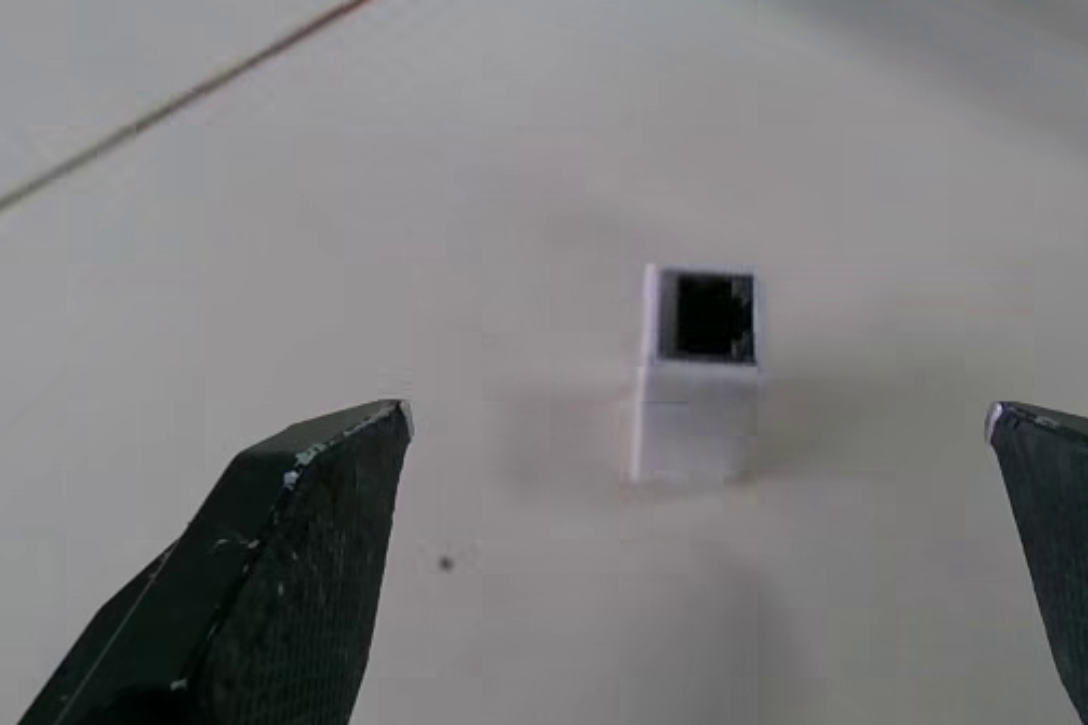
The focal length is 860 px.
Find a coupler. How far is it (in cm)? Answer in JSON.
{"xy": [700, 376], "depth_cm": 11.9}
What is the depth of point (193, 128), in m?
0.184
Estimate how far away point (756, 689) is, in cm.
11.7
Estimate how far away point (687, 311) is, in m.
0.129
